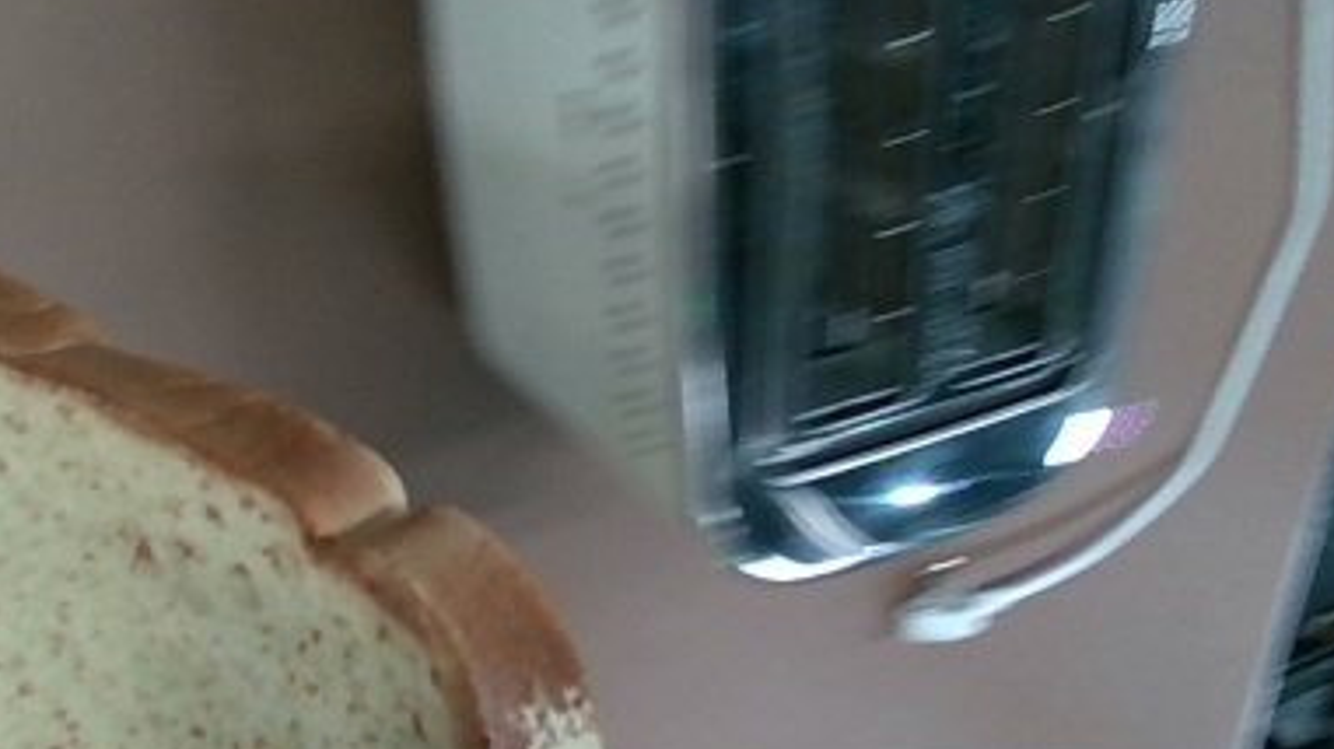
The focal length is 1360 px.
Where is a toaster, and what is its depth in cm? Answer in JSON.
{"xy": [810, 8], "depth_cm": 30.5}
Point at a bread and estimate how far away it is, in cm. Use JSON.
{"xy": [250, 712], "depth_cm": 15.9}
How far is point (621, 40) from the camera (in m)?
0.32
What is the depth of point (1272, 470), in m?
0.79
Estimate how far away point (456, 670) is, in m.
0.14
